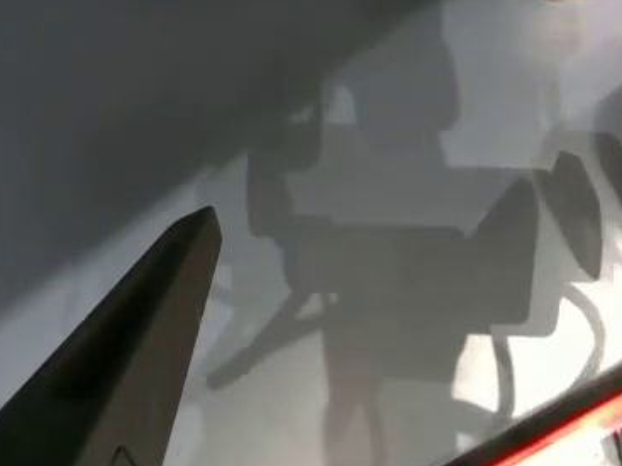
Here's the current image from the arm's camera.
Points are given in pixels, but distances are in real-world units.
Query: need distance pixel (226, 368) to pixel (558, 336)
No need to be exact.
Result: 13 cm
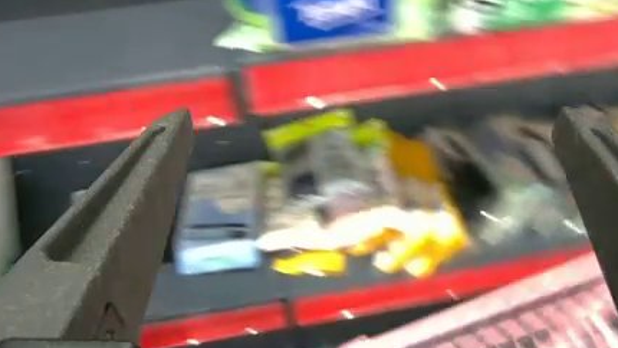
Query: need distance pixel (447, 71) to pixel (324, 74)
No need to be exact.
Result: 11 cm
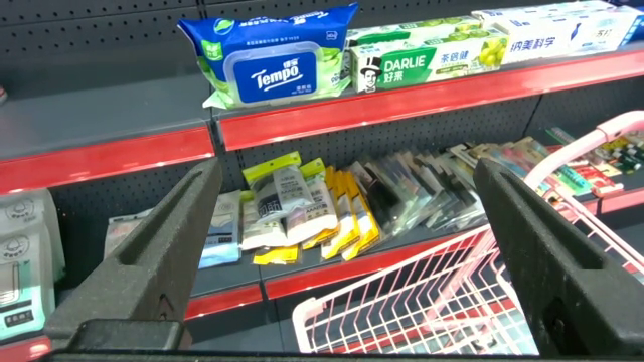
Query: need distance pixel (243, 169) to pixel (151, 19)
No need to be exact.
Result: 40 cm
